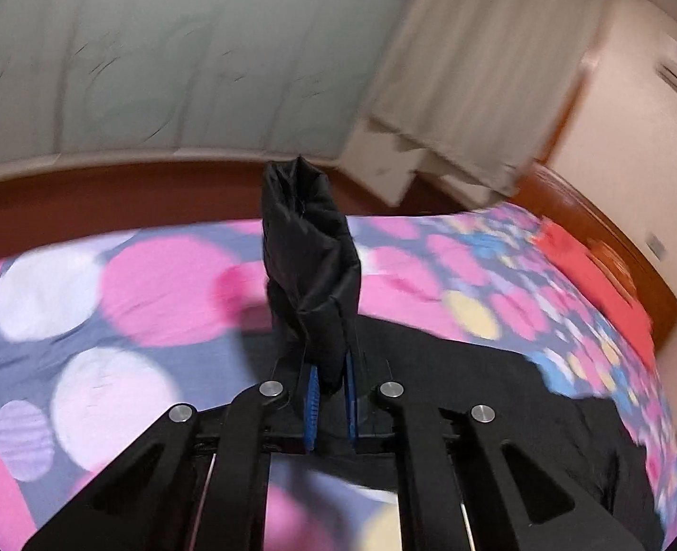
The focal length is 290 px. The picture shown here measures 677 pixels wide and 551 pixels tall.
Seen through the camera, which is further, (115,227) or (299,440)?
(115,227)

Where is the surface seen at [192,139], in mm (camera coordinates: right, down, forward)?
(-841, -774, 1401)

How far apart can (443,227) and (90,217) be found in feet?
4.663

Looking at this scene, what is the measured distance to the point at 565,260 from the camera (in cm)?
102.4

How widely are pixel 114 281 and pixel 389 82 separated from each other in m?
2.190

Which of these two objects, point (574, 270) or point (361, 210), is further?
point (361, 210)

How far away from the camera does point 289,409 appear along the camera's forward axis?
0.078 metres

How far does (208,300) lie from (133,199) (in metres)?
1.379

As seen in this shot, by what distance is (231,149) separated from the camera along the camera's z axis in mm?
1617

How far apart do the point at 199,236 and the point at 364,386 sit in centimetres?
24.9

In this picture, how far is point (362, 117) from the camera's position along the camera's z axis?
80.73 inches

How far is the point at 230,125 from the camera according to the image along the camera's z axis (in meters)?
1.493

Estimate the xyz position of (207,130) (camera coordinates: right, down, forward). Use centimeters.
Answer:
(-75.5, -83.1, 142.2)

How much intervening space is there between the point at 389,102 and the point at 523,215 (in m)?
1.212

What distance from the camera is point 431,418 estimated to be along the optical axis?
0.069 meters

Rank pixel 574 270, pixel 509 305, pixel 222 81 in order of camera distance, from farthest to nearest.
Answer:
1. pixel 222 81
2. pixel 574 270
3. pixel 509 305

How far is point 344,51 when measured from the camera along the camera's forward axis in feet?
5.050

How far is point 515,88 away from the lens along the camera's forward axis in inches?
48.74

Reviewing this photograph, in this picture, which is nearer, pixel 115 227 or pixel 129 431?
pixel 129 431

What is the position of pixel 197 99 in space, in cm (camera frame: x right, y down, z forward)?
(-76.4, -94.1, 124.2)

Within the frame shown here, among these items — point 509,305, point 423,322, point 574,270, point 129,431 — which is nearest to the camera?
point 129,431

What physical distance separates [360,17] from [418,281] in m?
1.973

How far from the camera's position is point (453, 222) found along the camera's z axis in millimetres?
718
